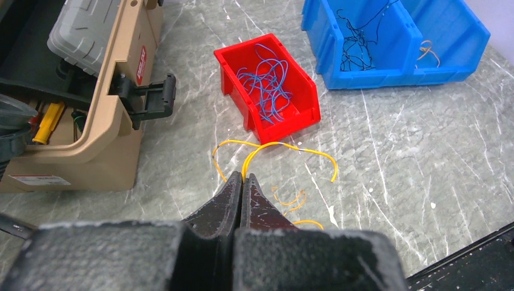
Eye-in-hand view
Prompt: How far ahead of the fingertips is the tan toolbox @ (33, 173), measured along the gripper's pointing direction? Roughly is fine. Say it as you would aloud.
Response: eighty-seven millimetres

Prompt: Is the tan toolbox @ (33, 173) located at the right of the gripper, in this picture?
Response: no

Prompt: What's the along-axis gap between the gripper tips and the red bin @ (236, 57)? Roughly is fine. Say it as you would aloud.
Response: three hundred forty-one millimetres

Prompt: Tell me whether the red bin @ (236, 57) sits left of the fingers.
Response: yes

